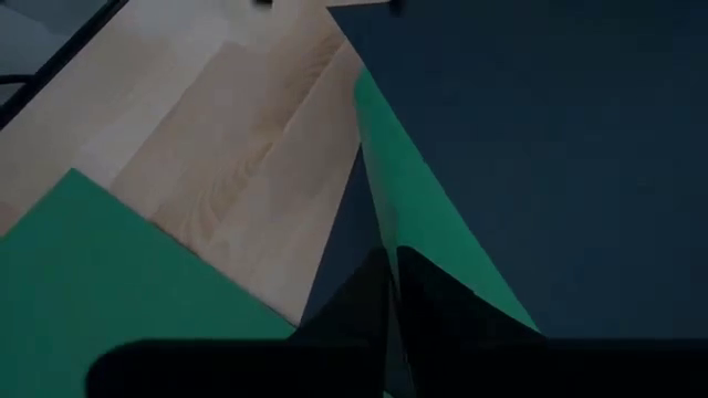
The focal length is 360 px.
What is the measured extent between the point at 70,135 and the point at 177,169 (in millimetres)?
97

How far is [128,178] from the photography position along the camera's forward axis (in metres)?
0.23

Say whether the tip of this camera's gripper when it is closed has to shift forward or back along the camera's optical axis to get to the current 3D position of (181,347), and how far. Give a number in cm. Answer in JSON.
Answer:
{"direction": "back", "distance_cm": 7.6}

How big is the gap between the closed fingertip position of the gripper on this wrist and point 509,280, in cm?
8.4

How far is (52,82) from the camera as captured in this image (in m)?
0.28

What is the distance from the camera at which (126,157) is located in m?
0.23

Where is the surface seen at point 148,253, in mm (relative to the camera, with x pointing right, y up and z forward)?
(-116, -30, 201)

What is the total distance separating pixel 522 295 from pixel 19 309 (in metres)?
0.27

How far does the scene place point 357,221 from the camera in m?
0.19

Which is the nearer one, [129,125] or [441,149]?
[441,149]

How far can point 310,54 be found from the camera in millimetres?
248

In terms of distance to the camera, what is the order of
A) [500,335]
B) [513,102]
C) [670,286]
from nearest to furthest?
[500,335]
[670,286]
[513,102]

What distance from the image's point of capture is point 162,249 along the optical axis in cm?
20.1

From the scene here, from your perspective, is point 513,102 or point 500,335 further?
point 513,102

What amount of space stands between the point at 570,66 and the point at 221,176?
213 millimetres

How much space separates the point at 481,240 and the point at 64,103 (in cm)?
30.6

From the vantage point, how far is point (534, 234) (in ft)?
0.56

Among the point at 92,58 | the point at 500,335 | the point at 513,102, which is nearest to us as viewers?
the point at 500,335

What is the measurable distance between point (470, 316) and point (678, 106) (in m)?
0.20

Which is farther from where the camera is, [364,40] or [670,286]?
[364,40]

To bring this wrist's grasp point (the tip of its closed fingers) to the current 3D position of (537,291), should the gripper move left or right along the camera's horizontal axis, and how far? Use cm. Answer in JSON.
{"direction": "right", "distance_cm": 7.2}

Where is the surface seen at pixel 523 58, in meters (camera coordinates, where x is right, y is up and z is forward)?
(0.100, 0.084, 0.210)

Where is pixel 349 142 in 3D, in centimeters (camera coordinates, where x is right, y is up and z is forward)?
(-0.3, 3.5, 21.4)

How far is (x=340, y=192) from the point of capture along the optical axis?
20.1 centimetres

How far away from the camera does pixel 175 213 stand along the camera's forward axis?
0.21m

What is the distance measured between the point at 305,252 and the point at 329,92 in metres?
0.11

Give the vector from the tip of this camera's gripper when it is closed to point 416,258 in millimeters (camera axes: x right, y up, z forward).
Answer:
(6, 3, -15)
